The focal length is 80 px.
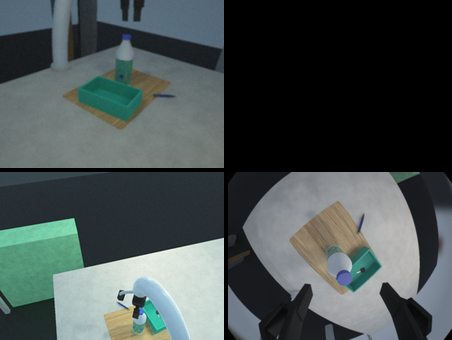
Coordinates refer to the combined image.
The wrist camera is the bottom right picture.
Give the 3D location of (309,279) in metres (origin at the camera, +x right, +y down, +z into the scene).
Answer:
(-0.147, 0.112, 0.366)

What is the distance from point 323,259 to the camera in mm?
348

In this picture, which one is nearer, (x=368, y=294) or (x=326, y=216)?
(x=326, y=216)

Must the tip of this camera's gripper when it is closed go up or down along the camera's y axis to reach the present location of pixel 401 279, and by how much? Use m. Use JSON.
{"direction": "down", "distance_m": 0.130}

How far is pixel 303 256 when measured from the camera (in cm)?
33.1

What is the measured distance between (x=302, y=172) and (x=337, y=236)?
36.3 centimetres

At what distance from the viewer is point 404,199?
0.320 metres

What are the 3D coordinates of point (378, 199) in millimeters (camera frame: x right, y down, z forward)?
(185, -272, 307)

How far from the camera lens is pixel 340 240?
13.28 inches

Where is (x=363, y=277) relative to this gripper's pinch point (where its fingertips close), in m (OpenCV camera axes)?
(0.104, 0.058, 0.280)

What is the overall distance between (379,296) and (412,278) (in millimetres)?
403

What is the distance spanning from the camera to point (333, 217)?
305 mm

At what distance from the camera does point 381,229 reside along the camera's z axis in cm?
35.3

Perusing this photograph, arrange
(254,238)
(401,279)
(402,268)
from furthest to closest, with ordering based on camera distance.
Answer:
(401,279) > (402,268) > (254,238)

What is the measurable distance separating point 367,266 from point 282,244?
406 millimetres

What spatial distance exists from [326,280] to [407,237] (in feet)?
1.810

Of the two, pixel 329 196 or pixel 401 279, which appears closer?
pixel 329 196

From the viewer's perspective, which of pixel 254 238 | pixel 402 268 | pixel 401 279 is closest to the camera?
pixel 254 238

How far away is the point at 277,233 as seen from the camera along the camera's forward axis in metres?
0.281

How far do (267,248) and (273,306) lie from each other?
2288 millimetres

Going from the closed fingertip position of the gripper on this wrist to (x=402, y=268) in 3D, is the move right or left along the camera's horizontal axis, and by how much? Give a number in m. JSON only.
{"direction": "right", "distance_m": 0.425}

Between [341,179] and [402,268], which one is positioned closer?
[341,179]

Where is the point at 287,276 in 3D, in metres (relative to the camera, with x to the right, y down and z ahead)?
(-0.261, 0.103, 0.344)

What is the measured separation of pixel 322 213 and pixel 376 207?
0.250m

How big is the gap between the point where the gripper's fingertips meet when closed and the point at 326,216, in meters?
0.289

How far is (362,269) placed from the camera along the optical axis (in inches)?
15.34

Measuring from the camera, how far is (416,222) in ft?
4.580
